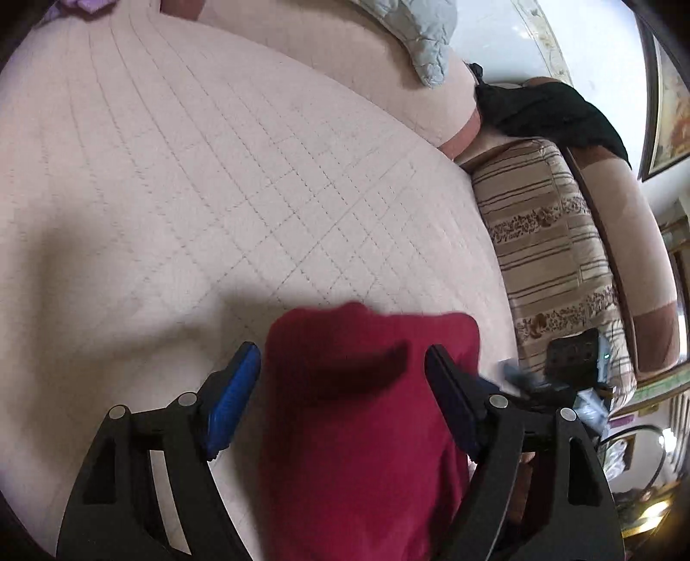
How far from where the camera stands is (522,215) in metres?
0.570

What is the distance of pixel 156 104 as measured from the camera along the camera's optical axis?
15.9 centimetres

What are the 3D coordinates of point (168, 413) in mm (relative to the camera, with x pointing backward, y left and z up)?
(-63, 54, -41)

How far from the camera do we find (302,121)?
0.281 meters

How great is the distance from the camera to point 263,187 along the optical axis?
0.218 meters

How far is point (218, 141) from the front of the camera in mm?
198

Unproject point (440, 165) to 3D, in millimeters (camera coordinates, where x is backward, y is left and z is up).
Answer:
(-553, -235, 275)

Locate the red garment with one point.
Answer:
(366, 431)

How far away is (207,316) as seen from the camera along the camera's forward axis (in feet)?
0.520

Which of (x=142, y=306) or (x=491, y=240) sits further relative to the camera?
(x=491, y=240)

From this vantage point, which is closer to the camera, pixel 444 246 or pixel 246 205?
pixel 246 205

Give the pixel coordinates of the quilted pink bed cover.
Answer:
[207, 181]

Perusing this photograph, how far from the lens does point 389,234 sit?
1.056 ft

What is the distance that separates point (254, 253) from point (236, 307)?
0.046 meters

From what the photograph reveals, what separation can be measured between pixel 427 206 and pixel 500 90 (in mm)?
515

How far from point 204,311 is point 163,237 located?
59 mm

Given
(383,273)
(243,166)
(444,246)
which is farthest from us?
(444,246)

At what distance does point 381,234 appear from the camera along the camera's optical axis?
310 millimetres

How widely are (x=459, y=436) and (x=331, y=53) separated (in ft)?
1.743
